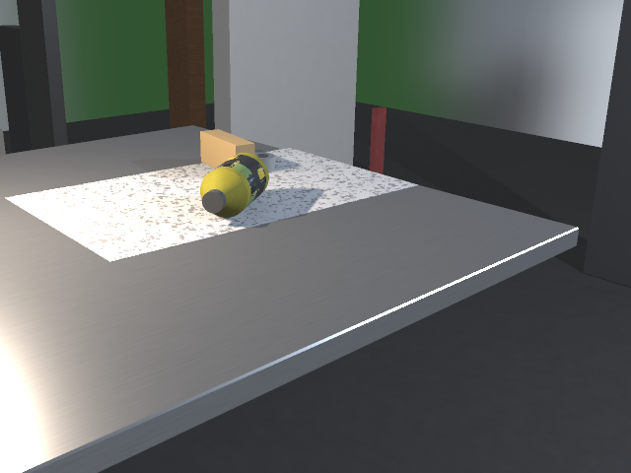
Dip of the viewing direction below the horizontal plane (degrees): 20
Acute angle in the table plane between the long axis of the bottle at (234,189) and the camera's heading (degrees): 13
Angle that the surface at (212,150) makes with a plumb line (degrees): 0
